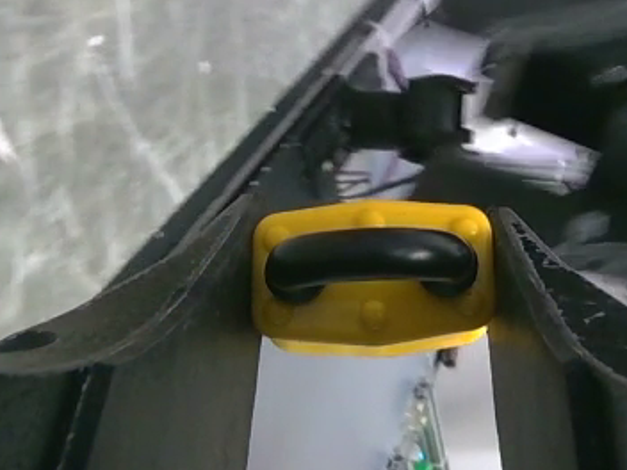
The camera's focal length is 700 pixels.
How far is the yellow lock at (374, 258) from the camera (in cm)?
13.1
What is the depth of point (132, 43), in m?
0.444
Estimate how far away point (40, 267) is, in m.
0.381
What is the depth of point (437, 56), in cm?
101.8
